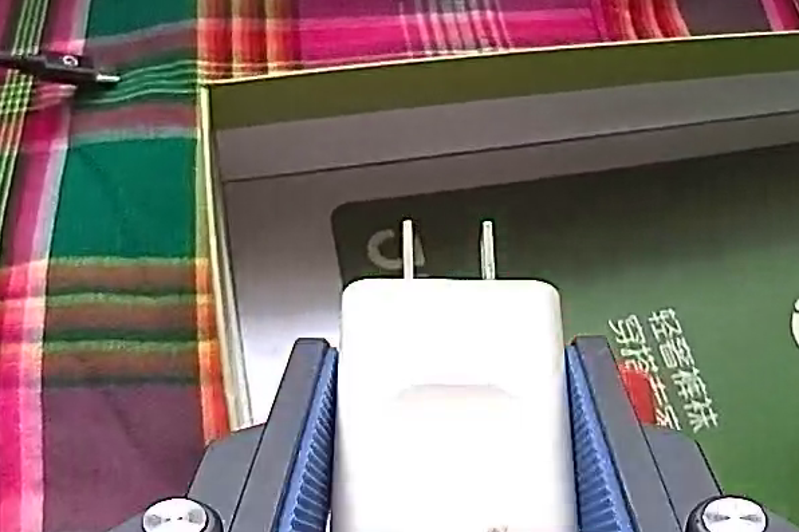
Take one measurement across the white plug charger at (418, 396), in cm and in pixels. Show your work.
Actual size ≈ 3.0 cm
Edge pixels: (337, 396), (565, 396)
Size in pixels = 565 - 337 = 228 px
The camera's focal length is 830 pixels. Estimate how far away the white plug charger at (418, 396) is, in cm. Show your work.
Distance = focal length × actual size / size in pixels = 830 × 3.0 / 228 = 10.9 cm
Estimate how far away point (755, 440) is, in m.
0.17
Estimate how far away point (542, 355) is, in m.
0.11
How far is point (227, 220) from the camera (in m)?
0.20
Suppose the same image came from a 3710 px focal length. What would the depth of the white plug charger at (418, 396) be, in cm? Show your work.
Distance = focal length × actual size / size in pixels = 3710 × 3.0 / 228 = 48.8 cm
